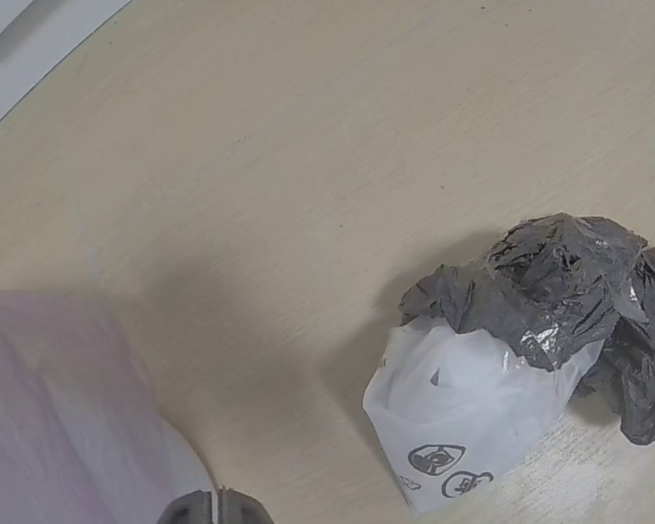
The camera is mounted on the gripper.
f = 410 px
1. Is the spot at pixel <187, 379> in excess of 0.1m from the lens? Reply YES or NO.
YES.
